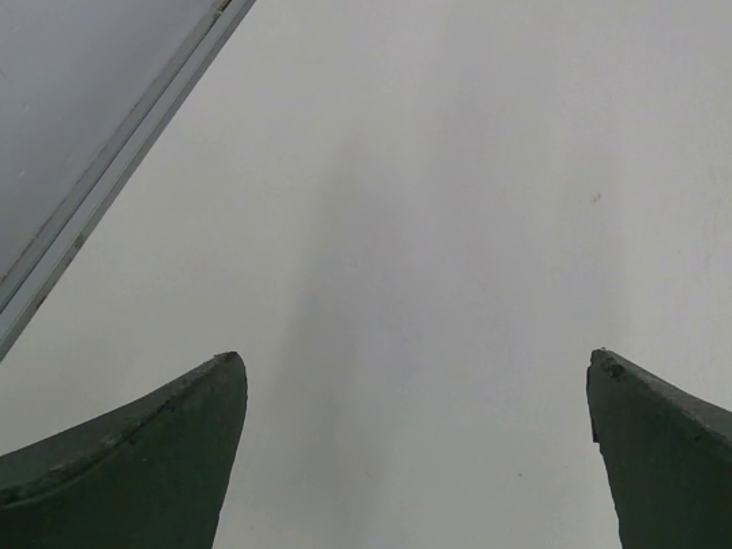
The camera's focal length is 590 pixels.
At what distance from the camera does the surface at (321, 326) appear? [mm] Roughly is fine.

263

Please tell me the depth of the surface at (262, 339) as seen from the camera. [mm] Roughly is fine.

261

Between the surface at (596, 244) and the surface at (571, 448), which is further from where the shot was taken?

surface at (596, 244)

